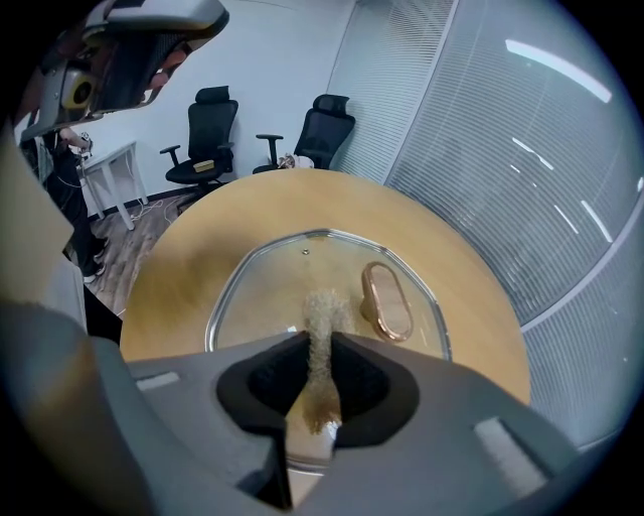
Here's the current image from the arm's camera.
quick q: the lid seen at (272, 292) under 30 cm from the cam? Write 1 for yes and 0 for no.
1
